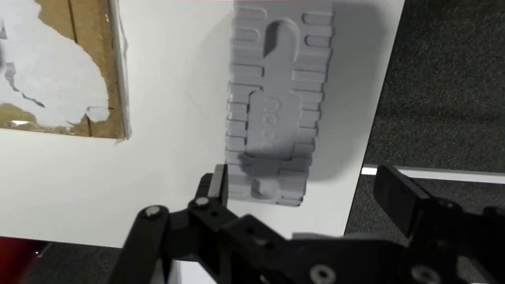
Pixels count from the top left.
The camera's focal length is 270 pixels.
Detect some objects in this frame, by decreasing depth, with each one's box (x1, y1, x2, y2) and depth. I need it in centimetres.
1. brown cardboard box: [0, 0, 125, 139], 18.7 cm
2. gray plastic tray: [226, 0, 333, 206], 14.0 cm

